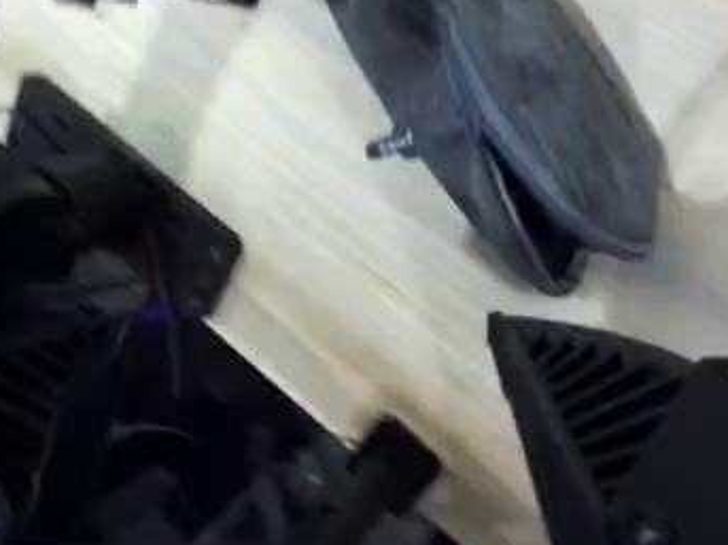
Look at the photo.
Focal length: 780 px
est. distance pixel (327, 149) to pixel (88, 88) (millimeters) = 184
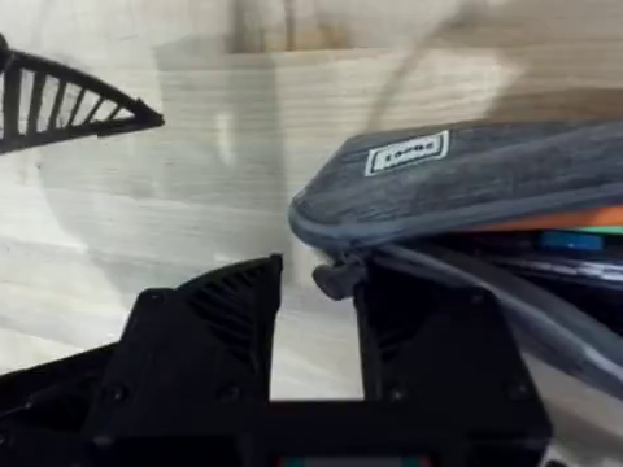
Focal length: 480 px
est. distance pixel (277, 174) to pixel (530, 148) (millimeters) = 147
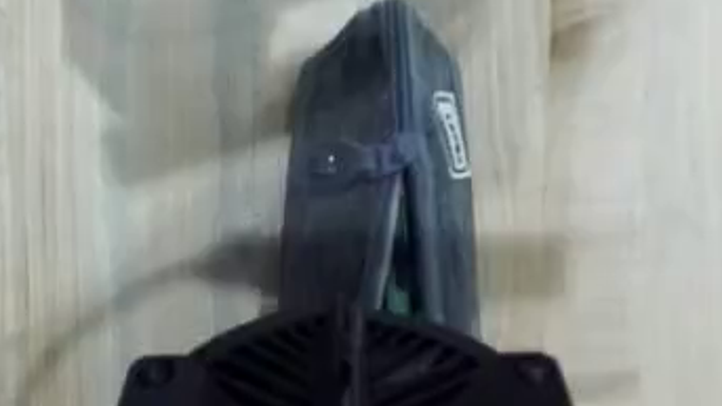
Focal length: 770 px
est. distance pixel (70, 293) to pixel (569, 371) (millimeters) = 243
